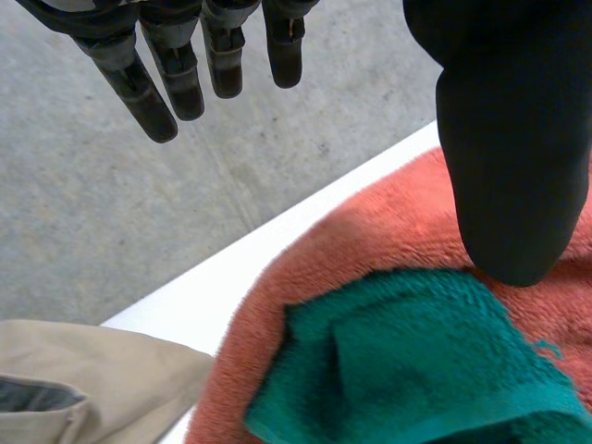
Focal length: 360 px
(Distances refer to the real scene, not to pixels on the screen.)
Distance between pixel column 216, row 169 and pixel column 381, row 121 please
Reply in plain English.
In the real scene, pixel column 216, row 169 and pixel column 381, row 121 are separated by 39.5 cm, point to point.
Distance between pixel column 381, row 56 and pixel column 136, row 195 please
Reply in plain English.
In the real scene, pixel column 381, row 56 and pixel column 136, row 195 are separated by 58.8 cm, point to point.
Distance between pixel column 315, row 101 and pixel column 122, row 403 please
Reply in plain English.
In the real scene, pixel column 315, row 101 and pixel column 122, row 403 are separated by 62.3 cm, point to point.
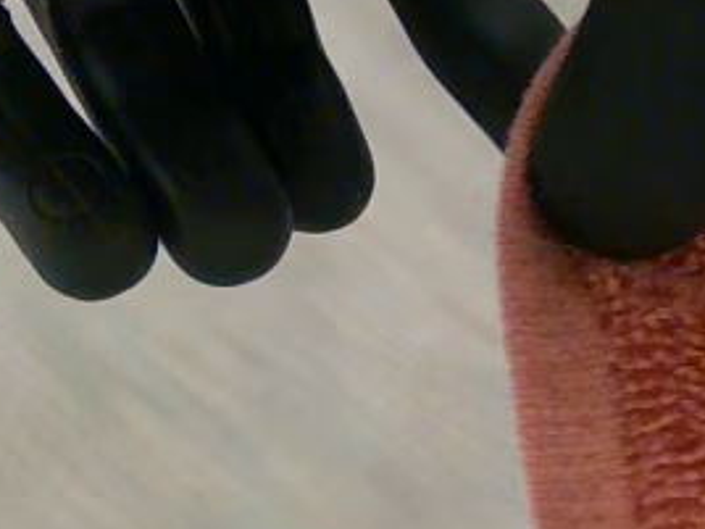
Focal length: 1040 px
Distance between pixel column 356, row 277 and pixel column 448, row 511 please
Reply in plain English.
In the real scene, pixel column 356, row 277 and pixel column 448, row 511 are separated by 13.7 cm, point to point.
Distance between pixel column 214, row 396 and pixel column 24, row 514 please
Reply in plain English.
In the real scene, pixel column 214, row 396 and pixel column 24, row 514 are separated by 11.1 cm, point to point.
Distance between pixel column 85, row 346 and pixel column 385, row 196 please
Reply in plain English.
In the real scene, pixel column 85, row 346 and pixel column 385, row 196 are separated by 17.6 cm, point to point.
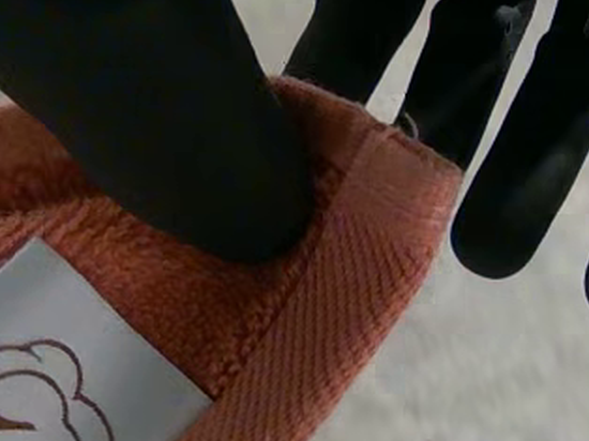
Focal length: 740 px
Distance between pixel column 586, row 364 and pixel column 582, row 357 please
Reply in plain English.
In the real scene, pixel column 586, row 364 and pixel column 582, row 357 are separated by 0.8 cm, point to point.
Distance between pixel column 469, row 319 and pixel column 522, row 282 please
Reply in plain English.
In the real scene, pixel column 469, row 319 and pixel column 522, row 282 are separated by 6.9 cm, point to point.
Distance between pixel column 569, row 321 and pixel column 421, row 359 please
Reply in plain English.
In the real scene, pixel column 569, row 321 and pixel column 421, row 359 are separated by 15.5 cm, point to point.
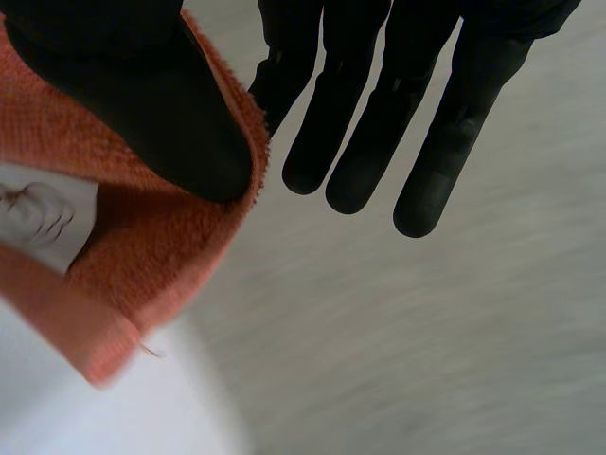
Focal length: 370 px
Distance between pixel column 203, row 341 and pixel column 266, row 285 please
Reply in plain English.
In the real scene, pixel column 203, row 341 and pixel column 266, row 285 are separated by 14.0 cm, point to point.
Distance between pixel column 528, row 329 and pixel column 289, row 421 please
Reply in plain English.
In the real scene, pixel column 528, row 329 and pixel column 289, row 421 are separated by 40.2 cm, point to point.
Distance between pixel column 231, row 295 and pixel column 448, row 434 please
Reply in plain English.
In the real scene, pixel column 231, row 295 and pixel column 448, row 434 are separated by 40.7 cm, point to point.
